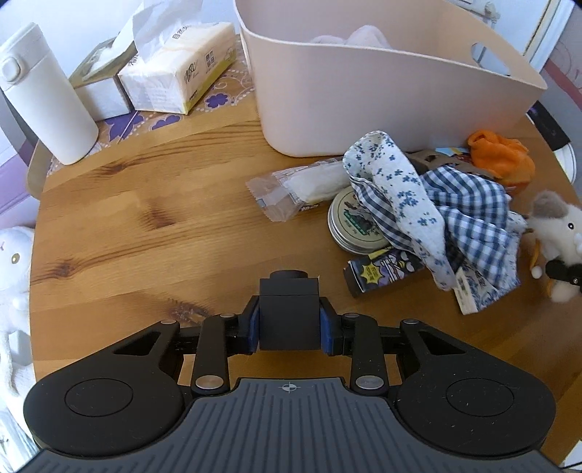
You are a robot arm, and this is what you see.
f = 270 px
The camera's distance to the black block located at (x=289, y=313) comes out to 0.122m.
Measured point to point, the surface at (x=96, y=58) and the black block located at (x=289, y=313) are 0.381m apart.
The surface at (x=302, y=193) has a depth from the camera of 0.199m.
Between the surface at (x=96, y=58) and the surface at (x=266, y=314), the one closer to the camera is the surface at (x=266, y=314).
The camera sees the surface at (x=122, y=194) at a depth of 0.220m.
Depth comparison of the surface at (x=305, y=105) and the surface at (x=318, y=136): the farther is the surface at (x=318, y=136).
